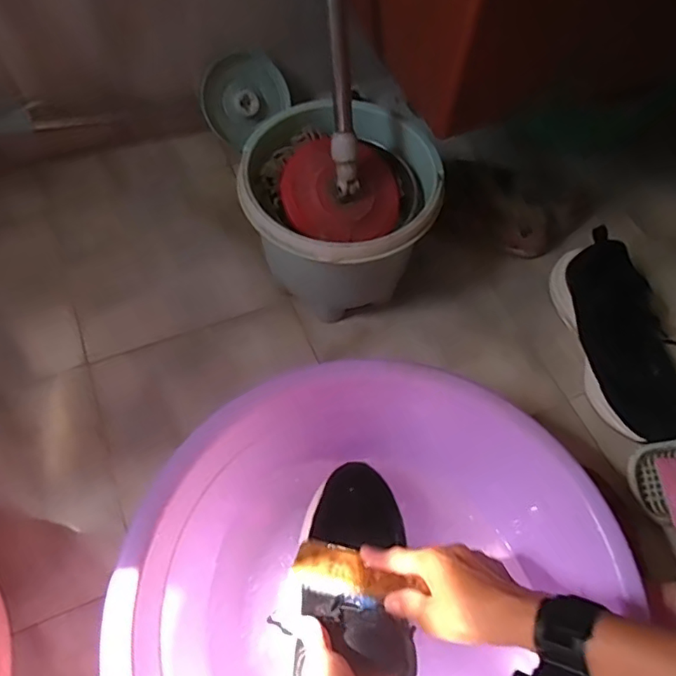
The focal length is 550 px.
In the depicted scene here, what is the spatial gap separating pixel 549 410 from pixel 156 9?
2.655ft

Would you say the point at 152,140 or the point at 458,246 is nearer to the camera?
the point at 458,246

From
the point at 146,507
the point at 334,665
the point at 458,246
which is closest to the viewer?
the point at 334,665

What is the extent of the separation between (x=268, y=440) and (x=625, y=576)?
361mm

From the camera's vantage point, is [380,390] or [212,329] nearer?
[380,390]

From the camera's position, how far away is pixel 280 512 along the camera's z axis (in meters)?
0.613

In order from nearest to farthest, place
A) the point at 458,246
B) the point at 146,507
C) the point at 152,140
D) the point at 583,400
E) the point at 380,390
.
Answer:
the point at 146,507 → the point at 380,390 → the point at 583,400 → the point at 458,246 → the point at 152,140

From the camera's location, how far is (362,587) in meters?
0.511

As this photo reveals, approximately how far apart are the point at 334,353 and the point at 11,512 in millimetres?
436

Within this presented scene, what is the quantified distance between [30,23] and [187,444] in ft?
2.138

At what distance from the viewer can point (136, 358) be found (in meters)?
0.760

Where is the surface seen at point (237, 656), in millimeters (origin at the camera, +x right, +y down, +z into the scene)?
(-101, 320, 549)

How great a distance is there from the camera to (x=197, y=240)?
83.8 cm

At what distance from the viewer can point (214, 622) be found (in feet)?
1.846

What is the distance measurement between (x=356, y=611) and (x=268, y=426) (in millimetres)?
200

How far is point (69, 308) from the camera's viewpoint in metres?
0.780

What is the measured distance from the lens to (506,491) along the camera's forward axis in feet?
1.913

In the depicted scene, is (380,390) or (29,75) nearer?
(380,390)

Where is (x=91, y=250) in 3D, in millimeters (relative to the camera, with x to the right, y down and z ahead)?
(-371, -132, 824)

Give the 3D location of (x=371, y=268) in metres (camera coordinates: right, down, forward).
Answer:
(0.048, -0.100, 0.793)

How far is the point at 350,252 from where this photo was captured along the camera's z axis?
62.0 centimetres

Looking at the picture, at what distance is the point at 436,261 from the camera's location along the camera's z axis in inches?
32.26

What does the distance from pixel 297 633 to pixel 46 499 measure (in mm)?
362
